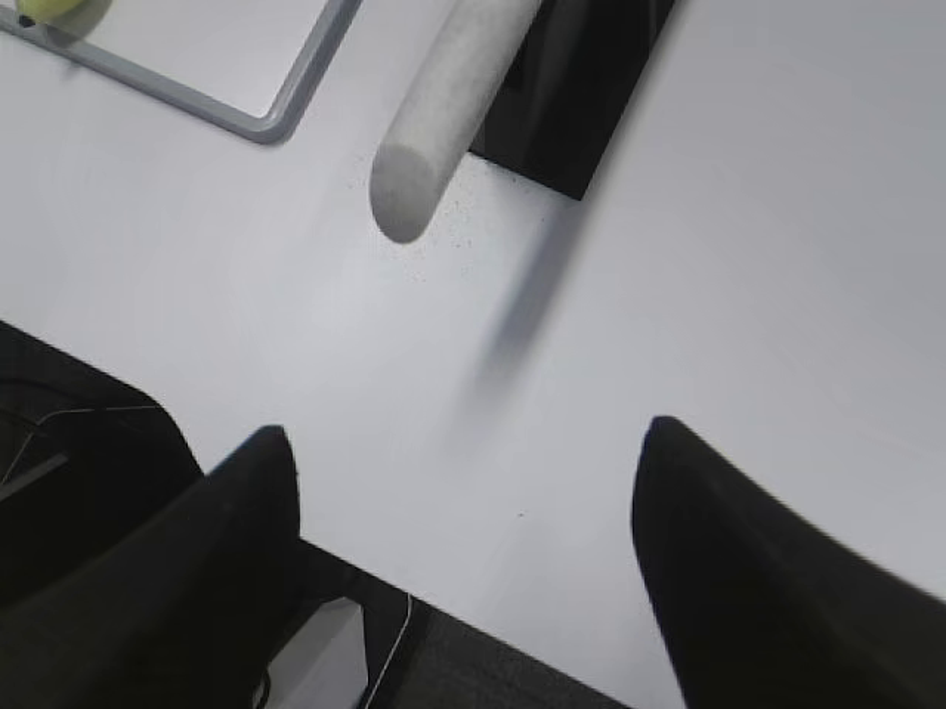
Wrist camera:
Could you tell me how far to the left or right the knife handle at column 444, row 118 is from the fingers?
Left: 0.4 cm.

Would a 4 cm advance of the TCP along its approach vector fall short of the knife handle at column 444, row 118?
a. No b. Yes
b. Yes

